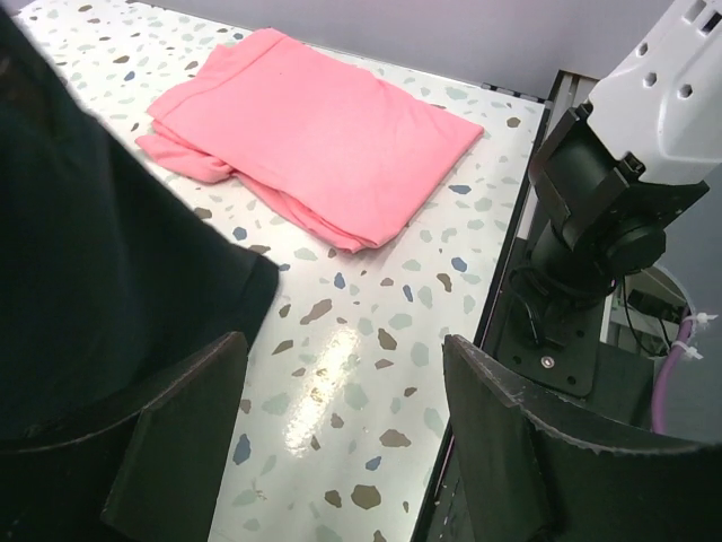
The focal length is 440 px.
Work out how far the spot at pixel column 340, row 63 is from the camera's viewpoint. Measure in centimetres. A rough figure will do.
51 centimetres
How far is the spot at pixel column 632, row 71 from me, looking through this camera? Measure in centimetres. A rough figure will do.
22 centimetres
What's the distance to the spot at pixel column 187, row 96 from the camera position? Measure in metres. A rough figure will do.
0.47 metres
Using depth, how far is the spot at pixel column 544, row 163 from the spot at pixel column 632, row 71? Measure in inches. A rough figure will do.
3 inches
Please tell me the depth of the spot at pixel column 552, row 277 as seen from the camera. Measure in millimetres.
323 millimetres
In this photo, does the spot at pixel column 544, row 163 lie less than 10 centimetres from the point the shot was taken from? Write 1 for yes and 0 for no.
0
